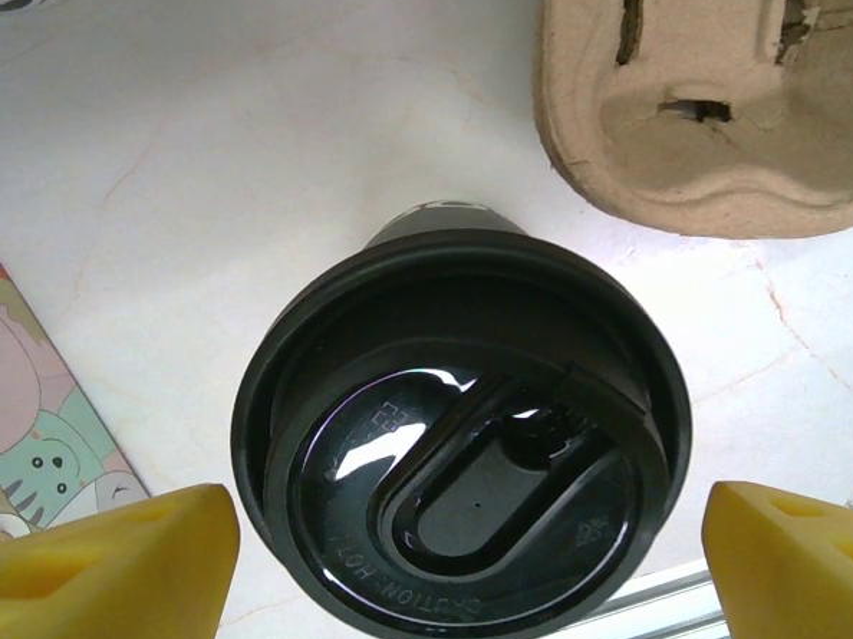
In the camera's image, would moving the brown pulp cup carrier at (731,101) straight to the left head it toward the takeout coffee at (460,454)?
yes
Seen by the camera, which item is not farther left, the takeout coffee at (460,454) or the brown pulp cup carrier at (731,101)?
the brown pulp cup carrier
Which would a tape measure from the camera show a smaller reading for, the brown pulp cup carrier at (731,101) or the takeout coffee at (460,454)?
the takeout coffee
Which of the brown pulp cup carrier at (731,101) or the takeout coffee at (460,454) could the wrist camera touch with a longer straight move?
the brown pulp cup carrier
